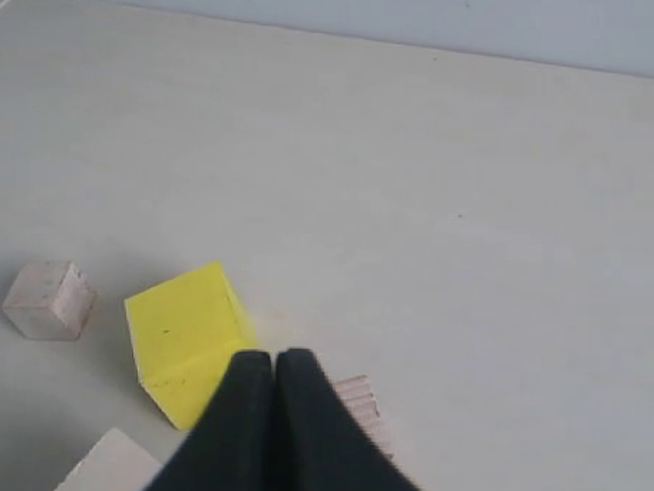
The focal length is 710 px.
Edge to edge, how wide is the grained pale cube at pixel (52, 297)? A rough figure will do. 6 centimeters
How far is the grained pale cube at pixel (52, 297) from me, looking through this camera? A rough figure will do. 47 centimeters
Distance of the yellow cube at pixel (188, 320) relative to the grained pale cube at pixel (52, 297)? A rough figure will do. 13 centimeters
